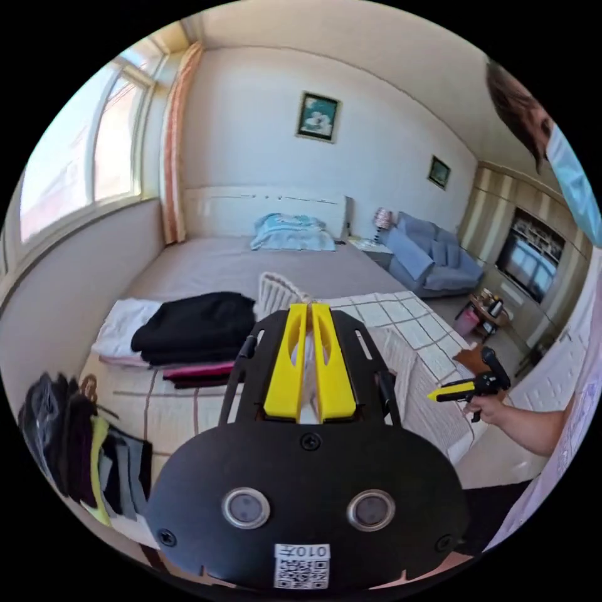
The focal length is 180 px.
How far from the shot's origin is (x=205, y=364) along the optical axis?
38.9 centimetres

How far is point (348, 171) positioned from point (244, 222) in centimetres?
124.7

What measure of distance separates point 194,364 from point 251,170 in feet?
5.820

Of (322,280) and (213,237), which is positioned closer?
(322,280)

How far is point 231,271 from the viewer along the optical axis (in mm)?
1004

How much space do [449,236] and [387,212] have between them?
154.4 cm

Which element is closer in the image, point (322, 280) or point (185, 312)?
point (185, 312)

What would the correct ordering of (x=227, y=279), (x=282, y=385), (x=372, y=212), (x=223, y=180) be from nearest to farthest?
(x=282, y=385) → (x=227, y=279) → (x=223, y=180) → (x=372, y=212)

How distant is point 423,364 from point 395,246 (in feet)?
5.542

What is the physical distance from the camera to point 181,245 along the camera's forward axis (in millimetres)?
1303

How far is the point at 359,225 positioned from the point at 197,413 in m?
2.253

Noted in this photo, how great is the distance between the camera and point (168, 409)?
367 mm

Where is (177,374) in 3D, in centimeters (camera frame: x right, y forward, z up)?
(-34.0, 38.6, -18.2)

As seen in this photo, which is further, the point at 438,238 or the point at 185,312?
the point at 438,238

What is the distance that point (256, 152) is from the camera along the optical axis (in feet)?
4.131

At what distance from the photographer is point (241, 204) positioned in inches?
58.67

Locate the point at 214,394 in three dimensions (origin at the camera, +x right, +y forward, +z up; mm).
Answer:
(-257, 435, -254)

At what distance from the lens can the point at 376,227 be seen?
196.9cm

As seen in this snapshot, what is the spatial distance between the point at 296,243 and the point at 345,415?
149.2cm

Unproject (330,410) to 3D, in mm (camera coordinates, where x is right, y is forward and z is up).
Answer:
(11, 62, -40)

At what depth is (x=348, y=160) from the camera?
1.462 meters

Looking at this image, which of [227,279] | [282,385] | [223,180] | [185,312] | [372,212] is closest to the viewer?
[282,385]

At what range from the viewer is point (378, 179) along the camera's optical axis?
1.643 metres
